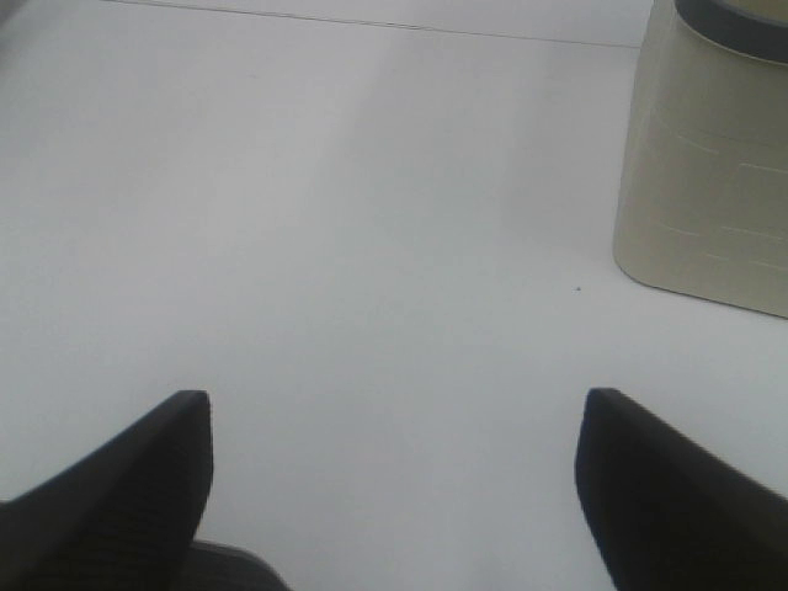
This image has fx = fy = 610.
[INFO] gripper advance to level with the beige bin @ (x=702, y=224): 0.281m
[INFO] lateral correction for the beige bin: Right
